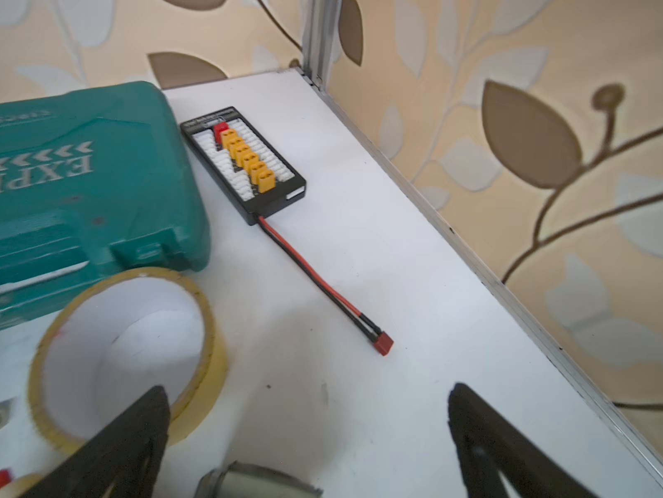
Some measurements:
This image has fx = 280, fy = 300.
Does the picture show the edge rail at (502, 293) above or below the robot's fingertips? above
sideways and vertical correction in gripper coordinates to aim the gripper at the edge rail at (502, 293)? 7.7 in to the right; 2.8 in down
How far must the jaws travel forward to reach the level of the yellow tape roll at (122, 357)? about 3.0 in
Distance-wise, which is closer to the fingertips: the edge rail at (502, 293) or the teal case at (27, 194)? the teal case
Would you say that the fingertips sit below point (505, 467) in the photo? no
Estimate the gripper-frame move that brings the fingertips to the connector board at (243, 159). 2.2 in to the left; 1.4 in up; 8.8 in forward
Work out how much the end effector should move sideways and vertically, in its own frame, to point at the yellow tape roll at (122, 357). 4.8 in to the left; 2.4 in down
